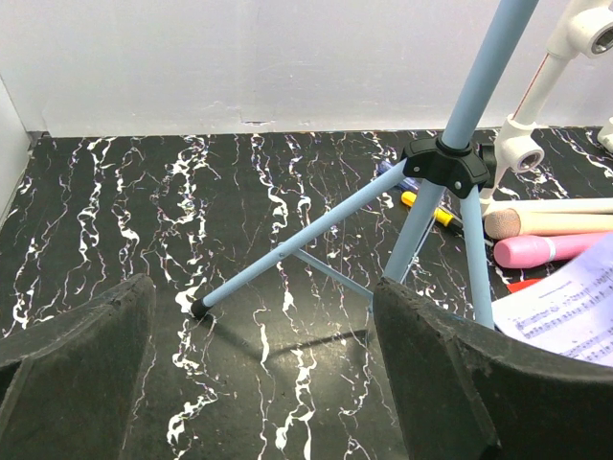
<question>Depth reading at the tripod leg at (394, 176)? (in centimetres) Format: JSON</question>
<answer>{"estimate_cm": 32.5}</answer>
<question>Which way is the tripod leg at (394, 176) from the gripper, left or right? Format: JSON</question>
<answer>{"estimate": "right"}</answer>
